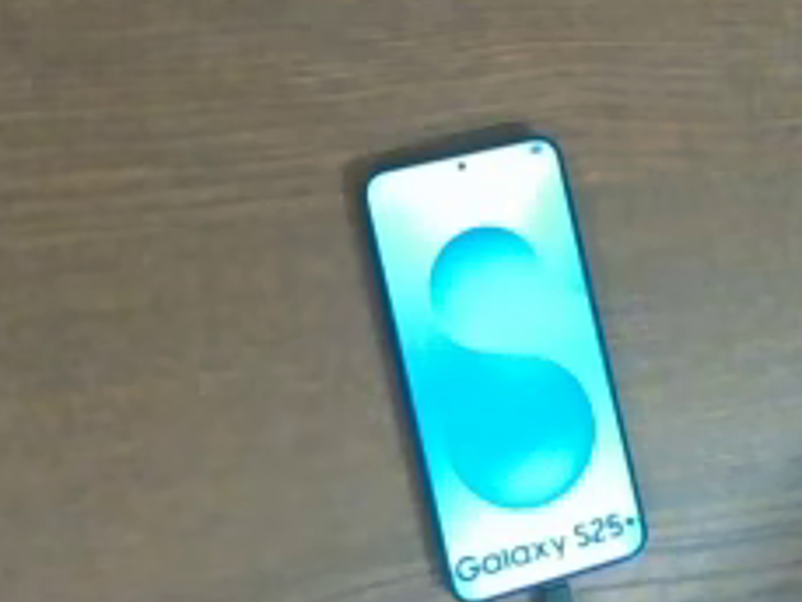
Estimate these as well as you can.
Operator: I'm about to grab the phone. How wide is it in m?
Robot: Roughly 0.074 m.
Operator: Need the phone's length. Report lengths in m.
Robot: Roughly 0.156 m.
